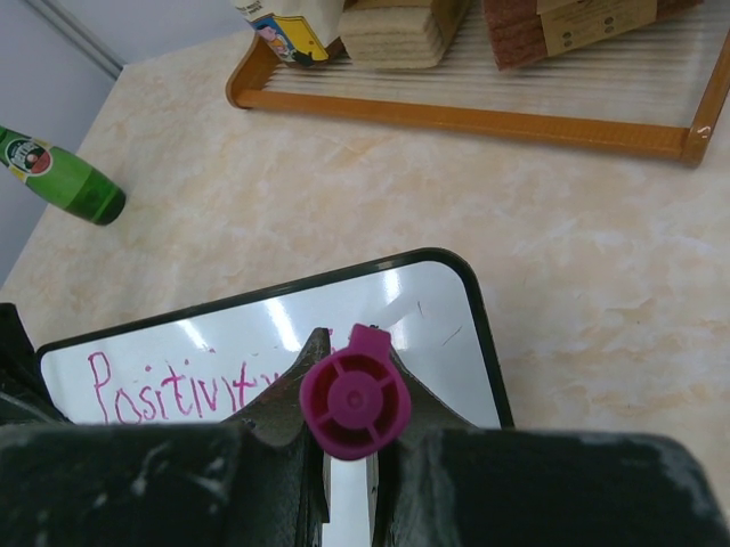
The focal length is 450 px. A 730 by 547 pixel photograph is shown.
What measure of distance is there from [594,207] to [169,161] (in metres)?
0.523

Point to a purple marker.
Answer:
(355,401)

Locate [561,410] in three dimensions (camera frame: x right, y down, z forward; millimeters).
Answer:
(122, 83, 276)

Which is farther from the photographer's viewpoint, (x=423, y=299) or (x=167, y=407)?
(x=167, y=407)

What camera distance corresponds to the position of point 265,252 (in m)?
0.447

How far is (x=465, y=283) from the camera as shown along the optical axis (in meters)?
0.187

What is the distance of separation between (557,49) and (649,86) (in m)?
0.076

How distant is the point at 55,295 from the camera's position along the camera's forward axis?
23.10 inches

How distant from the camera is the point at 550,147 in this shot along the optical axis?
354mm

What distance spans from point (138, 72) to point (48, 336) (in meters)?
0.481

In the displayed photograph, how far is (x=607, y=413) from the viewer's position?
265mm

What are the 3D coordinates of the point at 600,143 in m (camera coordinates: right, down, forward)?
(0.168, -0.096, 0.317)

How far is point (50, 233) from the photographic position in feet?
2.186

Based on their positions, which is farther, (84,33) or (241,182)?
(84,33)

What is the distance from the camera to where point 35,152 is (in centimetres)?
51.0

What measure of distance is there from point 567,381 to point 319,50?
0.415 m

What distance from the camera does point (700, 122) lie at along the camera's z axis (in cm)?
27.2

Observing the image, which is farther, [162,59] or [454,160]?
[162,59]
